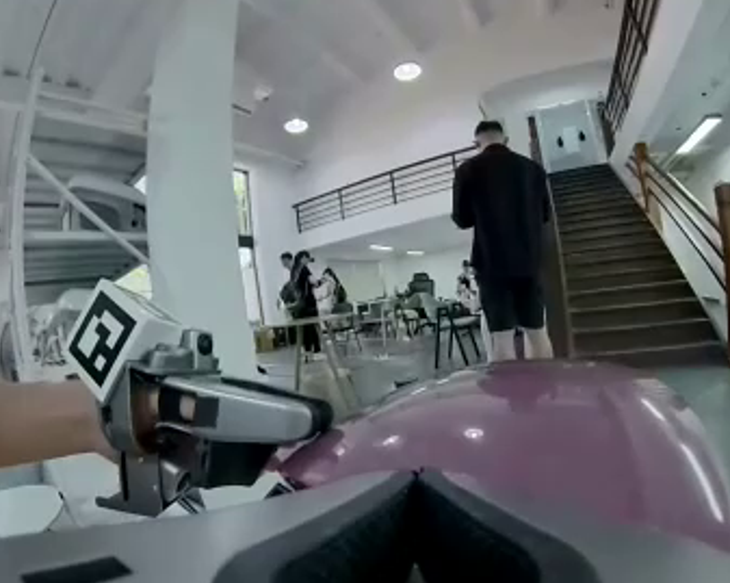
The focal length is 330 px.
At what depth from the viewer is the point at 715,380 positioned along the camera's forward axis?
1.283m

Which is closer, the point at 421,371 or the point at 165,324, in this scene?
the point at 165,324

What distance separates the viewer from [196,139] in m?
1.097

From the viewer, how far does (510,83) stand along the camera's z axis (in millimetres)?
5627

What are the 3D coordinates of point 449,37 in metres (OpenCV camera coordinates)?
(1.552, -5.345, 5.793)

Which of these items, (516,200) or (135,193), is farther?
(516,200)

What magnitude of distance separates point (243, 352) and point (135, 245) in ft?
1.919

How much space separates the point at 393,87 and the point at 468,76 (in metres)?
1.708

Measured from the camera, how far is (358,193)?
754.4cm

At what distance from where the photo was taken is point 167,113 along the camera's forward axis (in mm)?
1059

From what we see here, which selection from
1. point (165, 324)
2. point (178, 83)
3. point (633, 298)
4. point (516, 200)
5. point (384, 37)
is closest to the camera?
point (165, 324)

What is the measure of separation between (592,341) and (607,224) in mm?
2019

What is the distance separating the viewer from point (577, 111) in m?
5.871

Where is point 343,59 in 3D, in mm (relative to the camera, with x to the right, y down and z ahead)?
(-589, -4763, 6105)

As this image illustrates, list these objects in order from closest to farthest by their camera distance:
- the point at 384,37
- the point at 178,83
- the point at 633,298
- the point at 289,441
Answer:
the point at 289,441, the point at 178,83, the point at 633,298, the point at 384,37

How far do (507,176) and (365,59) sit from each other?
6326 millimetres

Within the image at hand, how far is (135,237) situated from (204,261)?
13.05 inches

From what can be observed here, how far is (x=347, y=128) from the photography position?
7.502 m

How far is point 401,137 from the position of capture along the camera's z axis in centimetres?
692.8

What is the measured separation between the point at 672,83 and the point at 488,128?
2.014 meters

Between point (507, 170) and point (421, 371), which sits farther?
point (421, 371)

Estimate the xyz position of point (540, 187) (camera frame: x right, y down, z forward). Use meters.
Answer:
(0.951, -0.595, 1.610)

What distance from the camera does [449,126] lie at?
6402mm
